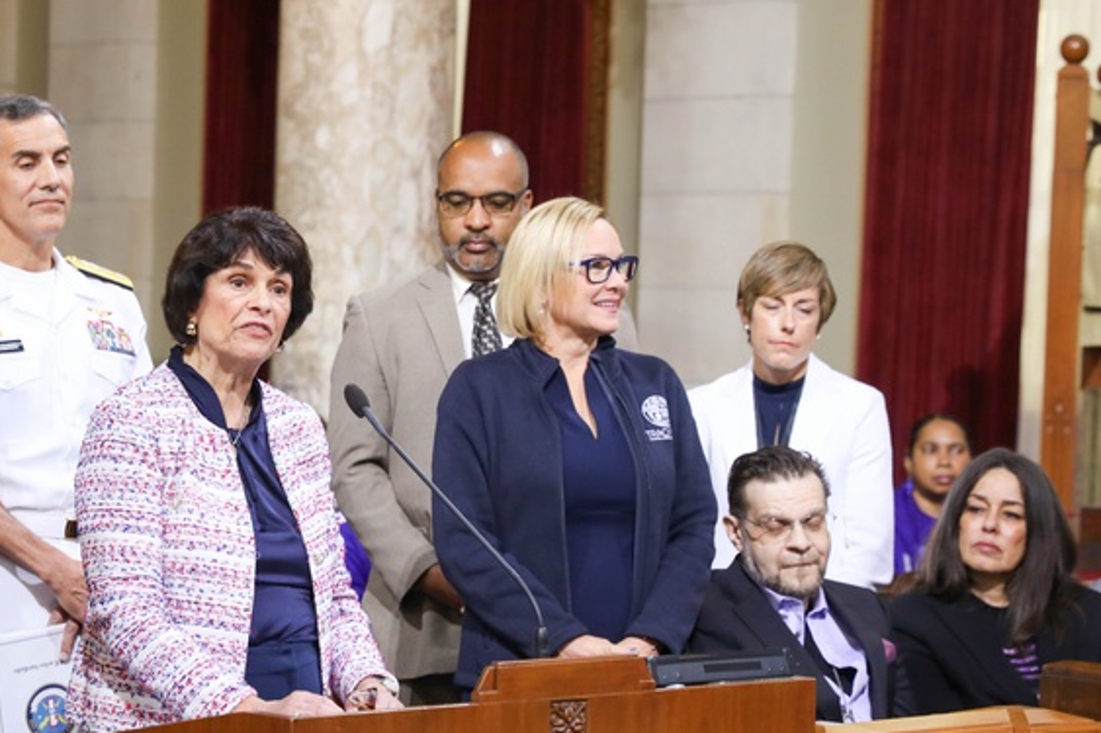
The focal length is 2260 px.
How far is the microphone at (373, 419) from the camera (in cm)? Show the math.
Opposite edges: (352, 382), (548, 646)
Actual span across the line of sight ~ 46.2 cm
Span in pixels = sqrt((548 - 352)**2 + (646 - 382)**2) = 329 px
Depth = focal length * actual span / span in pixels = 2260 * 46.2 / 329 = 317.4 cm
